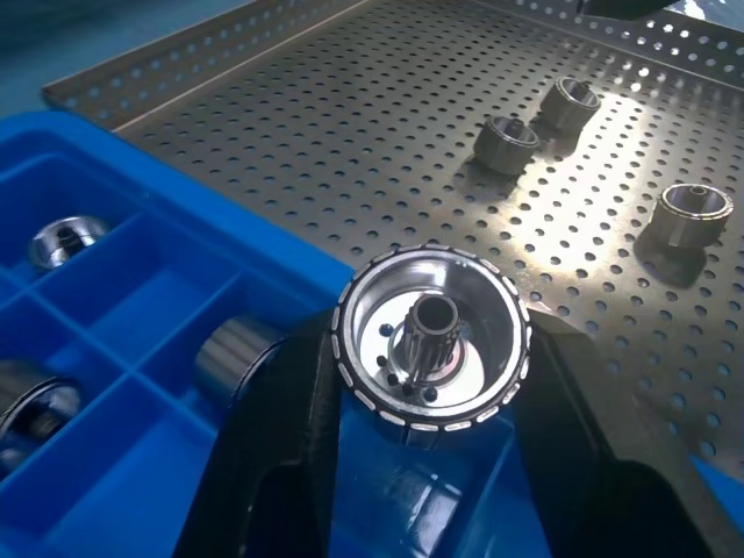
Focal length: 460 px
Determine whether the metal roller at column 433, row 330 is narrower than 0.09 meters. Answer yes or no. Yes
